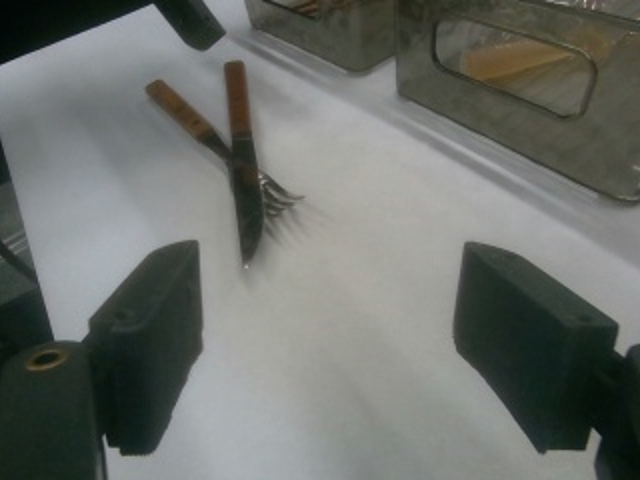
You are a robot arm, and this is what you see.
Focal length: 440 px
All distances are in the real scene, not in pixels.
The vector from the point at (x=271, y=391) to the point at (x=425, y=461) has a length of 0.060 m.
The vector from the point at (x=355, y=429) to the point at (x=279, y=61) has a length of 0.278 m.
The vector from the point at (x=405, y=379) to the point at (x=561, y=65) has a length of 0.221 m.
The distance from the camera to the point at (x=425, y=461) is 0.148 m.
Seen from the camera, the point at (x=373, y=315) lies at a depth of 0.185 m.
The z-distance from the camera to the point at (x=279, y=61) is 0.336 m.
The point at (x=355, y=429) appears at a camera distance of 0.157 m.
